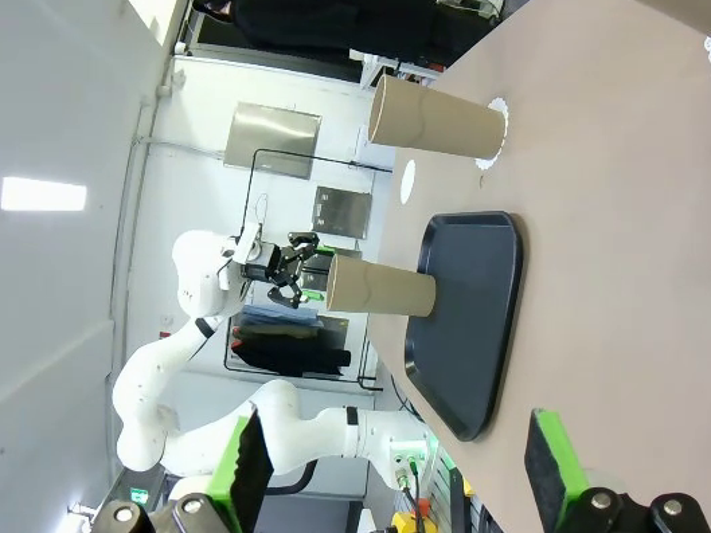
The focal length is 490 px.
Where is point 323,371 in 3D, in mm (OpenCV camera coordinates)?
(-293, 927, 4259)

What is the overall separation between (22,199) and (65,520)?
252.7 centimetres

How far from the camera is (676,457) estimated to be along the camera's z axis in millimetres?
234

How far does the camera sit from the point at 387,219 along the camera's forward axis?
115.0 centimetres

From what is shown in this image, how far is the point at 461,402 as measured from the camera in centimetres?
56.1

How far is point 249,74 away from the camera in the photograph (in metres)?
4.302

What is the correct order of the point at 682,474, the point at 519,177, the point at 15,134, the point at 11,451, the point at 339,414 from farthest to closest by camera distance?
the point at 11,451
the point at 15,134
the point at 339,414
the point at 519,177
the point at 682,474

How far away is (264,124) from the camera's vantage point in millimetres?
4317

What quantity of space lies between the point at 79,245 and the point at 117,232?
2.424 ft

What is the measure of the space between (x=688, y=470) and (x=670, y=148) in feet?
0.698

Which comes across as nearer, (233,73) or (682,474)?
(682,474)

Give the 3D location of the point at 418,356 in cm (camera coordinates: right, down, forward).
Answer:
(9.8, 14.1, 75.1)

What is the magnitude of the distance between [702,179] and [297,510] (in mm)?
5131

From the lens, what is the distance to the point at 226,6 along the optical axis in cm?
231.8

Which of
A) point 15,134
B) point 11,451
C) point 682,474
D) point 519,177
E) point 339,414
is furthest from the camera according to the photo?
point 11,451

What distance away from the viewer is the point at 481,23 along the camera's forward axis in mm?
2318

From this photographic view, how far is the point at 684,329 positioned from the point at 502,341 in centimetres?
23.3

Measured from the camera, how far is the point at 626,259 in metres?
0.316

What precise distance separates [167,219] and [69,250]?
1.307 meters

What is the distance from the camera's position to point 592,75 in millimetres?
380

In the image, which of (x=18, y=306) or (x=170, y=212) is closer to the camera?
(x=18, y=306)

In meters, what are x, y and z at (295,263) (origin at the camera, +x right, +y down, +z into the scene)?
(-0.115, -0.005, 0.922)

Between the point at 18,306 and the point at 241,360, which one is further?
the point at 241,360
